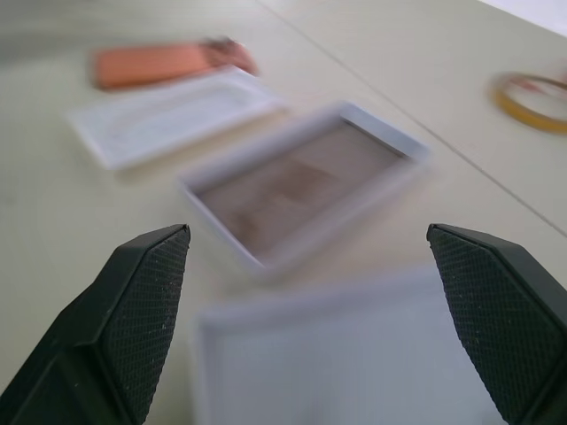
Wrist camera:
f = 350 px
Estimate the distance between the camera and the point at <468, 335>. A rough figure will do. Along the camera's viewing axis, the point at <468, 335> is 8 centimeters out.
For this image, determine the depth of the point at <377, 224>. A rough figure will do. The depth of the point at <377, 224> is 24 centimeters.
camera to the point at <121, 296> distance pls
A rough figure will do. Along the camera's viewing axis, the point at <121, 296> is 6 centimeters out.
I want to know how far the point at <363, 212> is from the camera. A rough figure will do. In camera coordinates, the point at <363, 212> has a depth of 25 centimeters.
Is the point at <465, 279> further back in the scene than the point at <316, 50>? no
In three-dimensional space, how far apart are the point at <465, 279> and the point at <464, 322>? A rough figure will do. The point at <465, 279> and the point at <464, 322> are 1 centimeter apart.
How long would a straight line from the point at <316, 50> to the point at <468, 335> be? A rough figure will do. The point at <316, 50> and the point at <468, 335> sit about 43 centimeters from each other.
